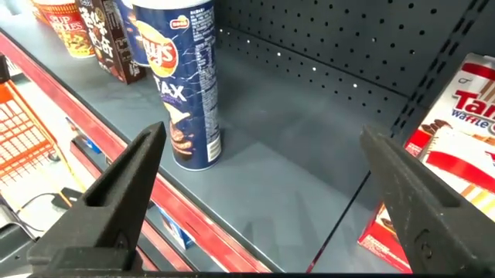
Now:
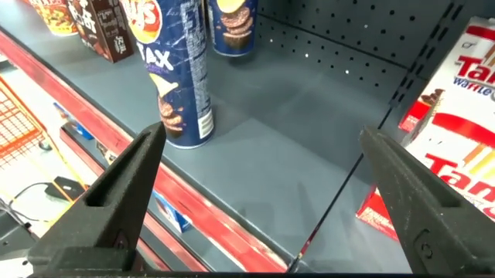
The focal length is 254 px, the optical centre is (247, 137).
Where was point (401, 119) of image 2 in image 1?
[402, 145]
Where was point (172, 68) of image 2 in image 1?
[185, 99]
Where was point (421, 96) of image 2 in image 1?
[422, 125]
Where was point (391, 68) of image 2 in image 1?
[393, 96]
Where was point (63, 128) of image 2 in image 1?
[73, 141]
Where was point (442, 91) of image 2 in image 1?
[441, 122]
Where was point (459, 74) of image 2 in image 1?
[457, 107]
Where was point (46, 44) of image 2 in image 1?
[64, 65]
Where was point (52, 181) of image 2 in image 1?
[59, 191]
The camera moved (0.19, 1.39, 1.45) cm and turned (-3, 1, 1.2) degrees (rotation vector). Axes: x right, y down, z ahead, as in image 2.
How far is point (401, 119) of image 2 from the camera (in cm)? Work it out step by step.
In image 1: (402, 145)
Lens distortion: small
Corrected for the turn = (402, 145) rotated by (3, -1, -1.2) degrees = (396, 129)
Shift in y = 129 - 119 = 10 px
Pixels from centre = 129 - 137 = -8 px
Depth = (focal length × move down - pixels from centre × move ahead) / shift = (254 × 1.39 - (-8) × 1.45) / 10 = (353.06 - (-11.6)) / 10 = 364.66 / 10 = 36.5 cm
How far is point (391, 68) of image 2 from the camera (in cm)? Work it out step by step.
In image 1: (393, 96)
Lens distortion: small
Corrected for the turn = (393, 96) rotated by (3, -1, -1.2) degrees = (388, 80)
Shift in y = 80 - 68 = 12 px
Pixels from centre = 80 - 137 = -57 px
Depth = (focal length × move down - pixels from centre × move ahead) / shift = (254 × 1.39 - (-57) × 1.45) / 12 = (353.06 - (-82.65)) / 12 = 435.71 / 12 = 36.3 cm
